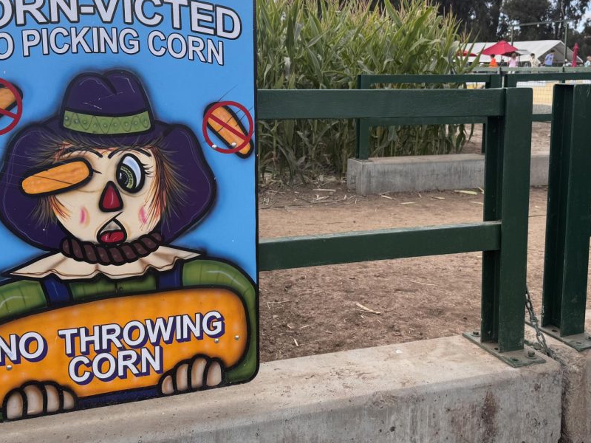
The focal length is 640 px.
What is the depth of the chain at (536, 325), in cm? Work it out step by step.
Opposite edges: (526, 285), (552, 356)
Physical span ~ 26.1 cm
Span in pixels = sqrt((552 - 526)**2 + (356 - 285)**2) = 76 px
Depth = focal length * physical span / span in pixels = 640 * 26.1 / 76 = 219.8 cm
